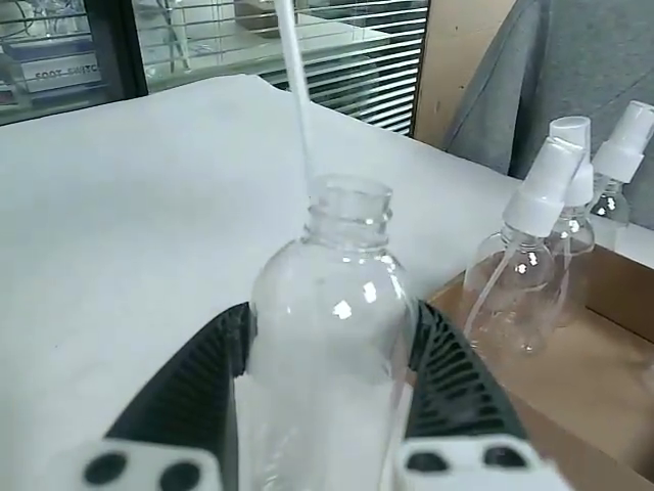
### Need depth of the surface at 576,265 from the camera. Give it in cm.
That's 27.5 cm.

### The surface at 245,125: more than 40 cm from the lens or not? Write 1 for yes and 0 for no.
1

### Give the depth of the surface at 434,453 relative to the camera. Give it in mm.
About 76 mm.

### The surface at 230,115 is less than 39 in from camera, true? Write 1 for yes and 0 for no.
1

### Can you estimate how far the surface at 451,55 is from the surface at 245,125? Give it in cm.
I'd say 75.7 cm.

